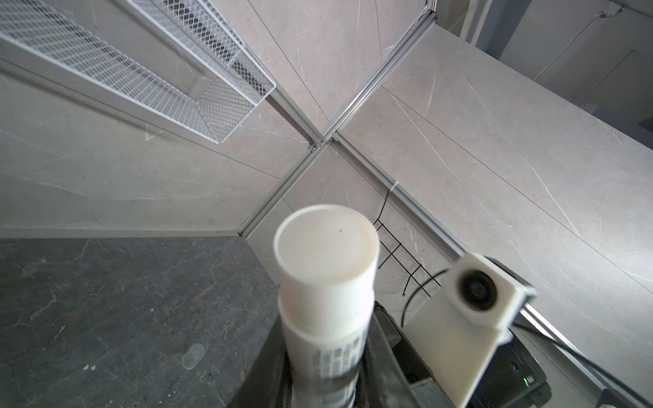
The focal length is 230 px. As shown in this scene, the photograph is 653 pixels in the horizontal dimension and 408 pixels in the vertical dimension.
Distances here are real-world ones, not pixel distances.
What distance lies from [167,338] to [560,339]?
82.2cm

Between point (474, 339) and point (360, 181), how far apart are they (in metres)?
0.627

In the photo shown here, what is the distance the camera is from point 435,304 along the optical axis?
0.159 m

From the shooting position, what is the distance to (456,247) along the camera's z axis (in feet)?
2.024

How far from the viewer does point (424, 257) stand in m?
0.656

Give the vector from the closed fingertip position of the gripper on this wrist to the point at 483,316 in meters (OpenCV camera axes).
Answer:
(0.093, 0.017, 0.039)

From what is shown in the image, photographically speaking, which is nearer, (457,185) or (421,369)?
(421,369)

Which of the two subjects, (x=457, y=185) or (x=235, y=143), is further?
(x=457, y=185)

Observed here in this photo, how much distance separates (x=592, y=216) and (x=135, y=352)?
969 mm

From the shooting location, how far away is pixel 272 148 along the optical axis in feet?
2.183

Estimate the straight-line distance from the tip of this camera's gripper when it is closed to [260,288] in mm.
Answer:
640

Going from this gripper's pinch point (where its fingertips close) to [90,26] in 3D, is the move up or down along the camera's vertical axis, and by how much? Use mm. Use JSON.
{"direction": "up", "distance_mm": 240}

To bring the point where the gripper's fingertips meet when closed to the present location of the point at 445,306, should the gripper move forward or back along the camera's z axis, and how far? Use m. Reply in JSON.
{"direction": "forward", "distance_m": 0.059}

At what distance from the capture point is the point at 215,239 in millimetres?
670

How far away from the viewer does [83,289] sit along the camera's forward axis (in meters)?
0.348

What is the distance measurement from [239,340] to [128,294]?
22.5 cm

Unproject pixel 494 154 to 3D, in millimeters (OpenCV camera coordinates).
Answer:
(474, -101, 641)

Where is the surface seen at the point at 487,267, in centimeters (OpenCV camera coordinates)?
(9.7, 4.2, 13.8)

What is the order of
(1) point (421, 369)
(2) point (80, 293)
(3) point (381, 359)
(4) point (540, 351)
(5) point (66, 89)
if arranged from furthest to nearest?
1. (4) point (540, 351)
2. (2) point (80, 293)
3. (5) point (66, 89)
4. (1) point (421, 369)
5. (3) point (381, 359)

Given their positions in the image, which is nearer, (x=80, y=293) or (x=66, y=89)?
(x=66, y=89)

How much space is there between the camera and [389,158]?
29.01 inches

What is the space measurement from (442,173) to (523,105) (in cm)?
27.2

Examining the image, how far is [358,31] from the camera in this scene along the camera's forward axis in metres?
0.596

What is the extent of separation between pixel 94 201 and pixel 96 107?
175 mm

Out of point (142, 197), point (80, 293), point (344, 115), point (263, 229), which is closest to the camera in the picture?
point (80, 293)

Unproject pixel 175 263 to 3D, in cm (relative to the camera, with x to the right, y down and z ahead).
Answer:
(-33.7, 14.7, 50.9)

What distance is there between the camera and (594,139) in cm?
57.2
